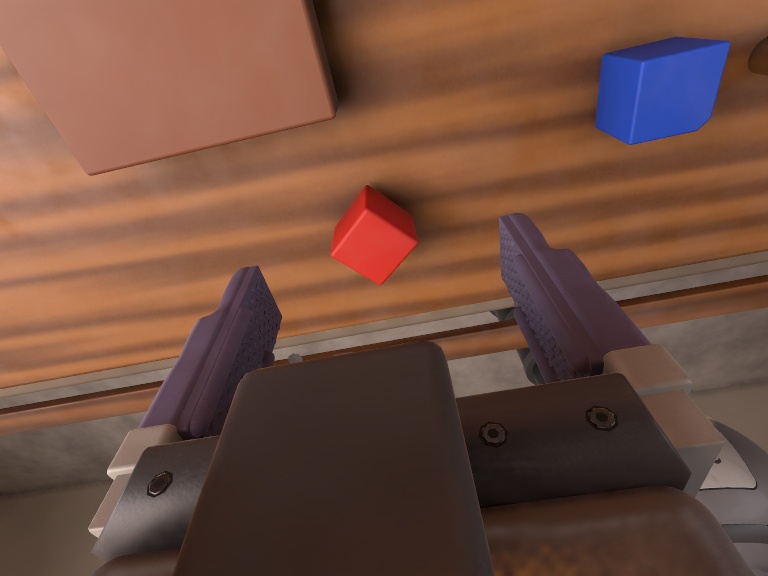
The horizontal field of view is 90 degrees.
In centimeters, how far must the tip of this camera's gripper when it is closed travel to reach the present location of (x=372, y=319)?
24.6

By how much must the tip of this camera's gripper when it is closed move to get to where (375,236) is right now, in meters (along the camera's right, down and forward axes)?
(-0.006, -0.031, 0.131)

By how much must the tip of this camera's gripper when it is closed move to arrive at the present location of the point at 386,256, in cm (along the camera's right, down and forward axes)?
(0.3, -1.7, 14.1)

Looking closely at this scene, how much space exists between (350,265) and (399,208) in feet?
0.214

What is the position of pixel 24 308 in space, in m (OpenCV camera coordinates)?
(-0.353, 0.020, 0.380)

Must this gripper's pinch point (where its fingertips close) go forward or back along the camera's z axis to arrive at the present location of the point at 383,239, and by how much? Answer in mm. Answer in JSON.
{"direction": "forward", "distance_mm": 132}

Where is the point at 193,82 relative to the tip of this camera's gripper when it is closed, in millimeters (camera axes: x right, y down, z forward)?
(-116, -119, 79)

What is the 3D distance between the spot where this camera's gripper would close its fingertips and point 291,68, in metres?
0.157

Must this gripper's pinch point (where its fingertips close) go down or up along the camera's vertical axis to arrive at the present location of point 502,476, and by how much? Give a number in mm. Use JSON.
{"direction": "down", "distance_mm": 36}

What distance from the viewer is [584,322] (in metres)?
0.094

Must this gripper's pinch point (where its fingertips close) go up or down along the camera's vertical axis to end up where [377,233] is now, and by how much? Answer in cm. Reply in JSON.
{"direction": "up", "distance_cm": 3.3}

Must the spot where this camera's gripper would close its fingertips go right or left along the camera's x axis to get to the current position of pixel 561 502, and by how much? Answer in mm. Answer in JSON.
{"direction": "right", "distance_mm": 26}

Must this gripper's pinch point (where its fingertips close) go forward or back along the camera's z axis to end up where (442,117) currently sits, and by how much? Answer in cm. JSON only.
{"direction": "forward", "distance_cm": 13.0}

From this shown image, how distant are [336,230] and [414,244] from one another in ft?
0.231

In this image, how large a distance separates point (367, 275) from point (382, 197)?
6.5cm

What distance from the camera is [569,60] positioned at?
0.269 m

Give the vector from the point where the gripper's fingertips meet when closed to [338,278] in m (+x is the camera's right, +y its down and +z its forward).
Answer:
(-0.043, -0.002, 0.212)

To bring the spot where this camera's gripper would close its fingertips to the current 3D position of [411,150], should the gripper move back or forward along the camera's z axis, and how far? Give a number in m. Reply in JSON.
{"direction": "forward", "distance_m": 0.144}

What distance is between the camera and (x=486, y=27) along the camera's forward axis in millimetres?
257

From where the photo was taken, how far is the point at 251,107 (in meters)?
0.246
